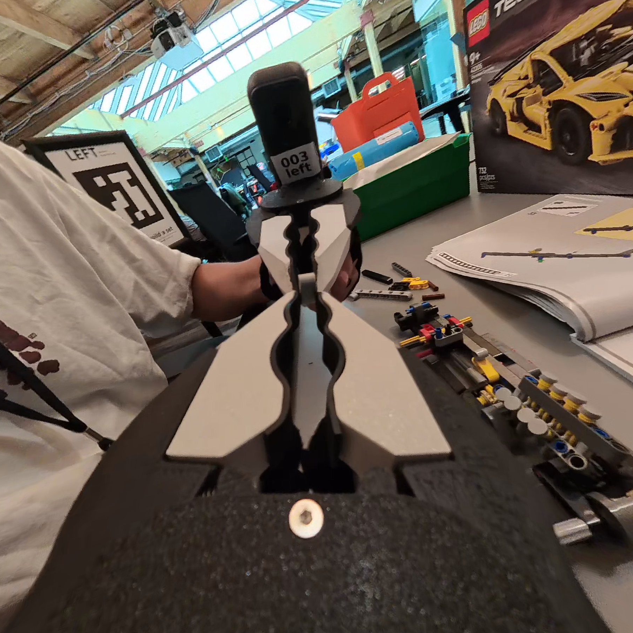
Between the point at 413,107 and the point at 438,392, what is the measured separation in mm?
1576

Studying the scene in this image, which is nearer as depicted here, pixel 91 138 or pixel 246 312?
pixel 246 312

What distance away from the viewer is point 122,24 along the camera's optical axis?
3.64 meters

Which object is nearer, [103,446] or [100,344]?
[103,446]

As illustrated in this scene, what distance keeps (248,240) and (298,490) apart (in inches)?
55.96

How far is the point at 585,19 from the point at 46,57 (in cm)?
595.4

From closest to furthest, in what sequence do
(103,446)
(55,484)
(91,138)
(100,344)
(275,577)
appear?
1. (275,577)
2. (55,484)
3. (103,446)
4. (100,344)
5. (91,138)

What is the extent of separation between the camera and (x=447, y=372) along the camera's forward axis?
226mm

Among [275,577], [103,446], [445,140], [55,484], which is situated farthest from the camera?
[445,140]

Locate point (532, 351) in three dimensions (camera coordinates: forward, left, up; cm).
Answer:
(22.0, -16.6, -2.7)

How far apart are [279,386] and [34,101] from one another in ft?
21.08

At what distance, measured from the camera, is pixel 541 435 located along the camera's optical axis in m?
0.14

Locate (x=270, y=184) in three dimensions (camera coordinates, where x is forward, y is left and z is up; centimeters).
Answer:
(335.6, 54.0, 154.8)

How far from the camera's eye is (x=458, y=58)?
4.20m

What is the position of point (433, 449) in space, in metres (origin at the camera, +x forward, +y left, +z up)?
(0.064, -0.027, -0.030)

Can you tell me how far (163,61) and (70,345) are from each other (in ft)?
17.28

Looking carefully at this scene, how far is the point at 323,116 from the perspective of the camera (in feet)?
11.82

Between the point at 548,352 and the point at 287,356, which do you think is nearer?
the point at 548,352

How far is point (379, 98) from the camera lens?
1.24m

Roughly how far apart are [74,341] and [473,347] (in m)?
0.38

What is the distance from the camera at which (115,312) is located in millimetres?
342

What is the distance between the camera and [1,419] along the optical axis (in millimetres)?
217

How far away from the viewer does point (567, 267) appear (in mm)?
264
